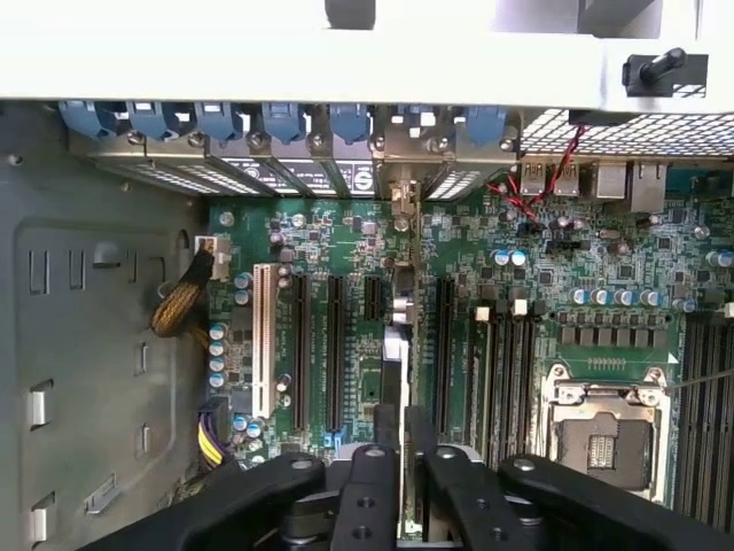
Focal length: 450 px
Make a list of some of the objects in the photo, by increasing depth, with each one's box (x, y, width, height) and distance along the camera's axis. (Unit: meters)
blue plastic clip: [329, 103, 40, 42], 0.133 m
blue plastic clip: [464, 106, 43, 41], 0.134 m
blue plastic clip: [261, 103, 45, 42], 0.134 m
blue plastic clip: [195, 102, 48, 39], 0.135 m
blue plastic clip: [126, 101, 61, 40], 0.136 m
blue plastic clip: [58, 100, 61, 40], 0.137 m
black cable bundle: [150, 248, 64, 89], 0.194 m
green motherboard: [209, 191, 525, 275], 0.240 m
white expansion slot: [252, 264, 26, 154], 0.246 m
red and black wire: [487, 126, 99, 96], 0.248 m
black RAM slot: [434, 278, 21, 156], 0.249 m
black expansion slot: [291, 273, 20, 157], 0.254 m
black expansion slot: [326, 276, 22, 156], 0.254 m
black RAM slot: [364, 276, 18, 44], 0.255 m
black expansion slot: [485, 313, 51, 154], 0.257 m
black RAM slot: [464, 310, 17, 137], 0.259 m
black expansion slot: [674, 315, 60, 218], 0.261 m

